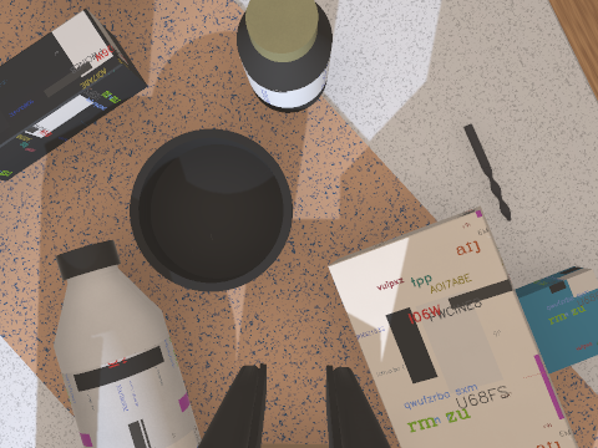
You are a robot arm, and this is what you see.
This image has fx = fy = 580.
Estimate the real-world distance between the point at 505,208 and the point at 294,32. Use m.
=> Approx. 0.161 m
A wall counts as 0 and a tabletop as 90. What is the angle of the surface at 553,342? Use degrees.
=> Approx. 90°
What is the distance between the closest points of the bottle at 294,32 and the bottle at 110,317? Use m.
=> Approx. 0.108 m
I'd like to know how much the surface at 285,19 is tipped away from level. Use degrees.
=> Approx. 0°
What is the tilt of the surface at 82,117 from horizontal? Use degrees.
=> Approx. 90°
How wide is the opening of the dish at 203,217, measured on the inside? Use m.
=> Approx. 0.076 m
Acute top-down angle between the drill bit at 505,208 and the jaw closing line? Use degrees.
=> Approx. 65°
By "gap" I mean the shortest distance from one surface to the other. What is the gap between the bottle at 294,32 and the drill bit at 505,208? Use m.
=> Approx. 0.081 m
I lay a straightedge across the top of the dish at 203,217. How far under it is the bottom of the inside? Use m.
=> Approx. 0.022 m
